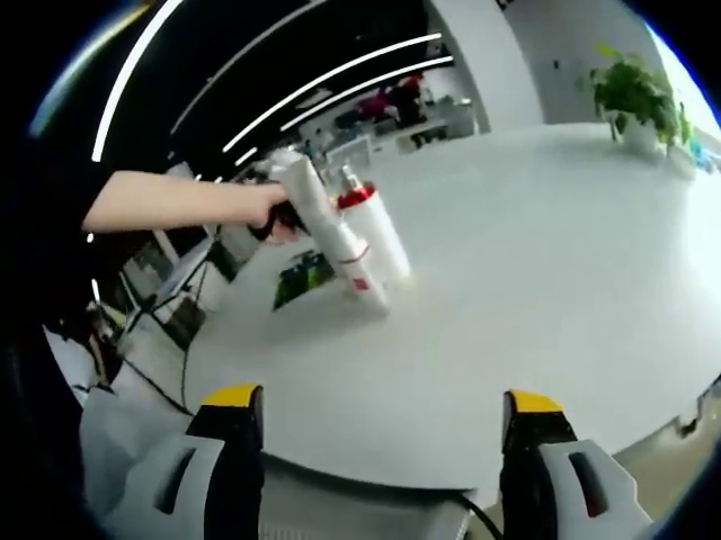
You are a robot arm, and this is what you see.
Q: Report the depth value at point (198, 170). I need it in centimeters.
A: 364.3
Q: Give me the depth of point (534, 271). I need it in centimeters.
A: 21.7
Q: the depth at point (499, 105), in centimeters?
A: 182.3
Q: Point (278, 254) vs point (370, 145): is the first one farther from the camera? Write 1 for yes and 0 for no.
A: 0
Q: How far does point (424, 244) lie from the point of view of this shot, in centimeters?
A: 34.5
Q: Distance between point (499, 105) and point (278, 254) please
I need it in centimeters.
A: 277.2
